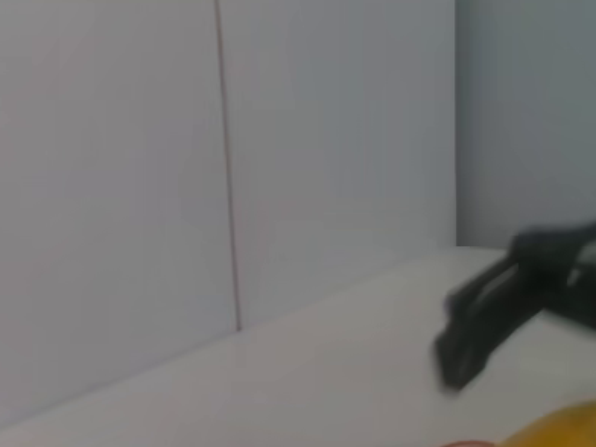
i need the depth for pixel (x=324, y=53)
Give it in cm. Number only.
82.0
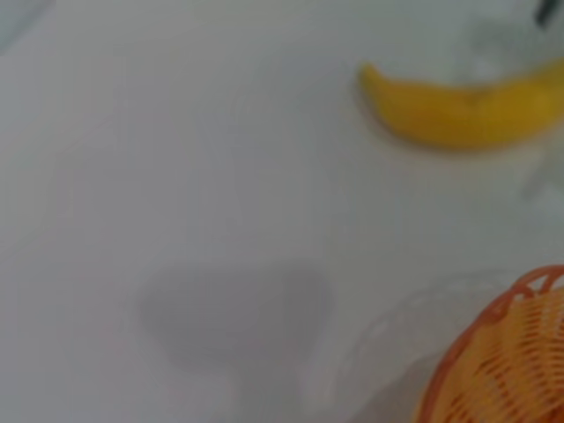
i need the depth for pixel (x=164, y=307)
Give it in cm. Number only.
31.1
